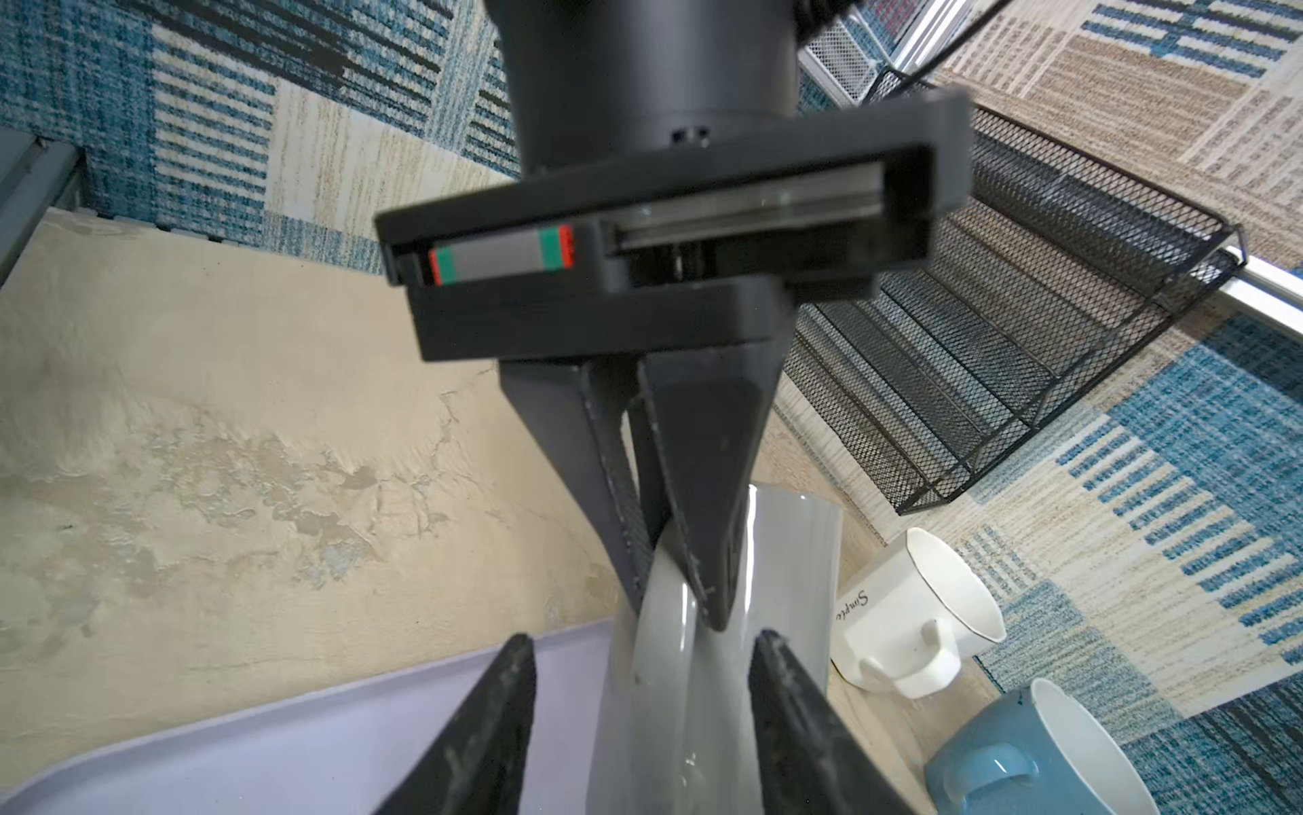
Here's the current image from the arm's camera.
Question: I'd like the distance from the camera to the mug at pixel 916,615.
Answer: approx. 32.1cm

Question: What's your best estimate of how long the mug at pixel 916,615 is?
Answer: approx. 12.9cm

